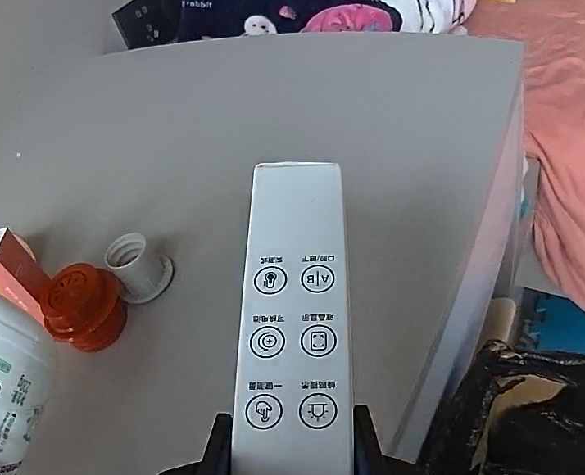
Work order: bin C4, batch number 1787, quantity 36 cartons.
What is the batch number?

1787

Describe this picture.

A long white box printed with icons and Chinese text is held over a grey surface, with a red cap, a small white threaded piece and part of a bottle to the left and pink fabric to the right.

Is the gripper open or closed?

It is closed around the white box.

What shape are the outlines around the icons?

Circles

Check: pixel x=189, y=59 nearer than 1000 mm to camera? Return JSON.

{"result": true}

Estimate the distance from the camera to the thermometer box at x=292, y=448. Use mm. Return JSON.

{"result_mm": 98}

